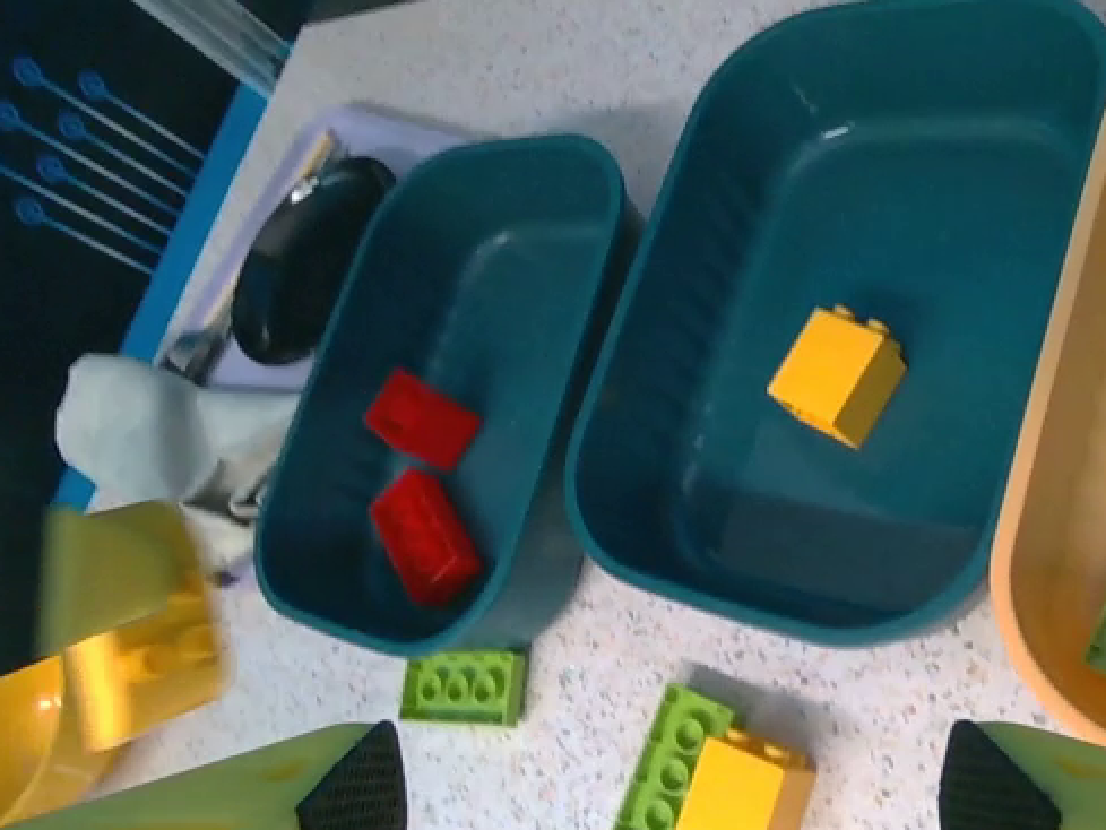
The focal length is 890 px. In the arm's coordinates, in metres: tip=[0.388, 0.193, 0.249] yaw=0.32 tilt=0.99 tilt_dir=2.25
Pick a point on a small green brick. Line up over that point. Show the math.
Small green brick: at (453, 688)
Going straight down, the gripper lands at: (1025, 816)
Gap right in the picture ≈ -0.237 m
Gap up in the picture ≈ 0.061 m
Picture right, in the arm's axes = (cos(yaw), sin(yaw)) = (cos(0.32), sin(0.32)) = (0.949, 0.315)
Picture up, in the arm's axes = (-sin(yaw), cos(yaw)) = (-0.315, 0.949)
Move = gap right × picture right + gap up × picture up = -0.237 × (0.949, 0.315) + 0.061 × (-0.315, 0.949) = (-0.244, -0.017) m
Target = tip + move = (0.388, 0.193) + (-0.244, -0.017) = (0.144, 0.176) m
Length of the move = √((-0.244)² + (-0.017)²) = 0.245 m
Already lined up (within 0.02 m)? 0.245 ≥ 0.02, so no
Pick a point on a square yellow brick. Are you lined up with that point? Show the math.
Square yellow brick: at (738, 824)
Going straight down, the gripper lands at: (1025, 816)
Gap right in the picture ≈ -0.088 m
Gap up in the picture ≈ 0.000 m
Picture right, in the arm's axes = (cos(yaw), sin(yaw)) = (cos(0.32), sin(0.32)) = (0.949, 0.315)
Picture up, in the arm's axes = (-sin(yaw), cos(yaw)) = (-0.315, 0.949)
Move = gap right × picture right + gap up × picture up = -0.088 × (0.949, 0.315) + 0.000 × (-0.315, 0.949) = (-0.084, -0.028) m
Target = tip + move = (0.388, 0.193) + (-0.084, -0.028) = (0.304, 0.165) m
Length of the move = √((-0.084)² + (-0.028)²) = 0.089 m
Lined up (within 0.02 m)? 0.089 ≥ 0.02, so no
